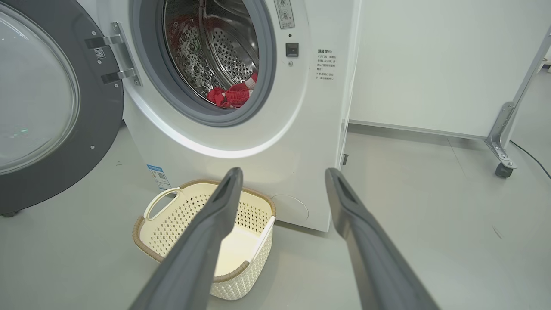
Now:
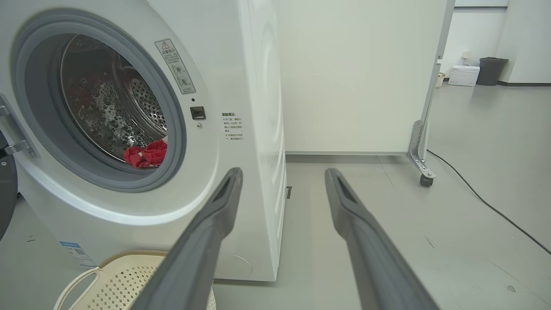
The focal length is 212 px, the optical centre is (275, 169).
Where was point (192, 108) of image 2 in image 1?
[287, 44]
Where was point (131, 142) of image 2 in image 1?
[209, 88]
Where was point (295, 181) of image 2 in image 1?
[352, 151]
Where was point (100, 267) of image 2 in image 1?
[180, 187]
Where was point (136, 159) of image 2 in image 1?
[219, 98]
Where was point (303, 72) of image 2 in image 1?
[385, 32]
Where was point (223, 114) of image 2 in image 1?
[319, 51]
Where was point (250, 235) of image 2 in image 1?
[313, 182]
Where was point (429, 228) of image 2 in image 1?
[496, 219]
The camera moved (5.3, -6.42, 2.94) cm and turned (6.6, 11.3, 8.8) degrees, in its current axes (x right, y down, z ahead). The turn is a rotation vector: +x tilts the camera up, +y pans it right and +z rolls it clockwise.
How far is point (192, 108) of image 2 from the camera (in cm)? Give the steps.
Match in image 1: (287, 44)
Lens distortion: small
Corrected for the turn = (287, 44) rotated by (-6.6, -11.3, -8.8) degrees = (229, 76)
Disparity in x = 229 − 192 = 37 px
Pixels from centre = 229 − 275 = -46 px
Depth = (focal length × move right − pixels from centre × move ahead) / disparity = (212 × 5.3 − (-46) × 2.94) / 37 = (1123.6 − (-135.24)) / 37 = 1258.84 / 37 = 34.0 cm
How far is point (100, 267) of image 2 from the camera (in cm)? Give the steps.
Match in image 1: (180, 187)
Lens distortion: too large to triangulate
Depth ≈ 46.3 cm
